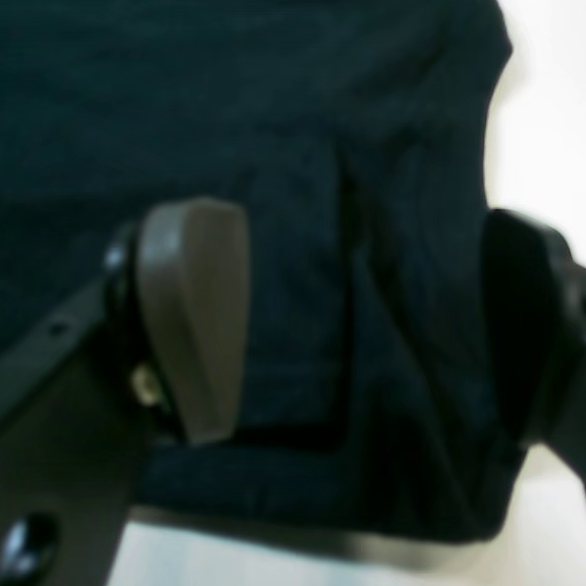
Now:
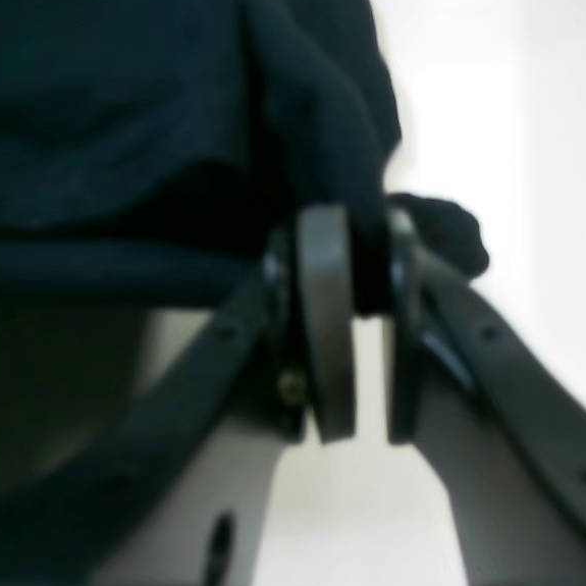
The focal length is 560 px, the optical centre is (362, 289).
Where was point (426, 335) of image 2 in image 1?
on the gripper
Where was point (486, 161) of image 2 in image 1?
out of view
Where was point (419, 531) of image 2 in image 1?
out of view
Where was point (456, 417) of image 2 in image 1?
on the gripper
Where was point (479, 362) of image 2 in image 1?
on the gripper
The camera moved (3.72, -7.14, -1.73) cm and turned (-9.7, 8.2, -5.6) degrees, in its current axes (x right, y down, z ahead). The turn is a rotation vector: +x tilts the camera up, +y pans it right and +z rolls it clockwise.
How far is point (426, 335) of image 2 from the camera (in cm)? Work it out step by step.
In image 1: it moves with the camera, so can't triangulate
Estimated depth ≈ 8.9 cm
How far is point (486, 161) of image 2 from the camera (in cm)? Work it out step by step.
In image 1: out of view, so can't triangulate
Estimated depth ≈ 23.9 cm
